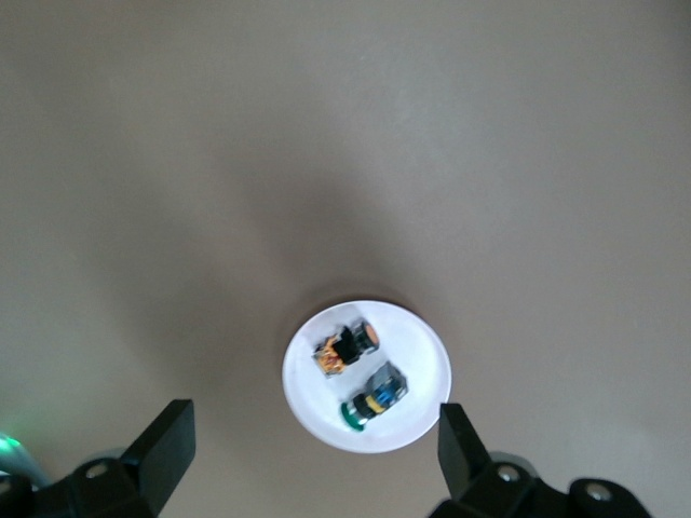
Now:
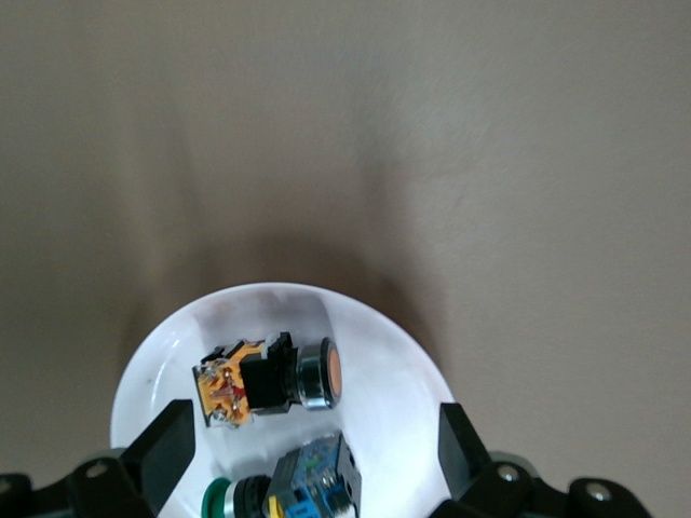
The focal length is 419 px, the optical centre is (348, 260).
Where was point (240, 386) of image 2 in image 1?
[335, 355]
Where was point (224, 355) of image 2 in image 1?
[322, 346]
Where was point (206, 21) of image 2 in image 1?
[255, 208]
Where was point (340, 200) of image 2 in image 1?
[344, 259]
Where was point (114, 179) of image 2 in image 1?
[243, 289]
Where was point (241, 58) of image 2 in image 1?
[276, 217]
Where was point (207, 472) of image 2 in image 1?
[336, 402]
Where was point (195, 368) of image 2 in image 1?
[313, 356]
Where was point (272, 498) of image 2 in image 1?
[367, 397]
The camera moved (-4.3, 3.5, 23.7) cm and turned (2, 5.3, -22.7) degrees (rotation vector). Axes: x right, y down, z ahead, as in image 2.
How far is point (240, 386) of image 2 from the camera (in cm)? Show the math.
In image 1: (335, 355)
Lens distortion: small
With the camera's turn undone = (335, 355) rotated by (-2, -5.3, 22.7) degrees = (257, 351)
Shift in y = 351 - 386 = -35 px
Pixels from centre = 351 - 260 = 91 px
Depth = (focal length × move down - pixels from centre × move ahead) / shift = (419 × 3.5 - 91 × 23.7) / (-35) = (1466.5 - 2156.7) / (-35) = -690.2 / (-35) = 19.7 cm
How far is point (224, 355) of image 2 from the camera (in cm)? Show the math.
In image 1: (322, 346)
Lens distortion: small
With the camera's turn undone = (322, 346) rotated by (-2, -5.3, 22.7) degrees = (249, 337)
Shift in x = 249 - 224 = 25 px
Pixels from centre = 249 - 348 = -99 px
Depth = (focal length × move right - pixels from centre × move ahead) / shift = (419 × (-4.3) - (-99) × 23.7) / 25 = (-1801.7 - (-2346.3)) / 25 = 544.6 / 25 = 21.8 cm
